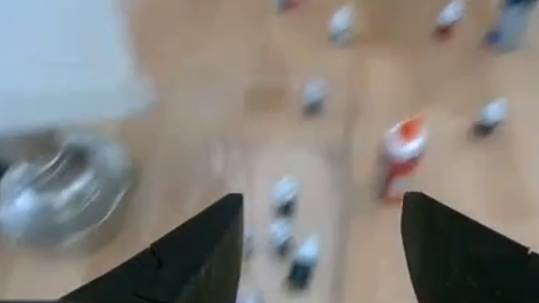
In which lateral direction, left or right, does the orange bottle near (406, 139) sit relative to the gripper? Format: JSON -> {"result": "right"}
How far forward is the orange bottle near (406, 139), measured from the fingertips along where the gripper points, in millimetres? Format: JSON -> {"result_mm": 237}
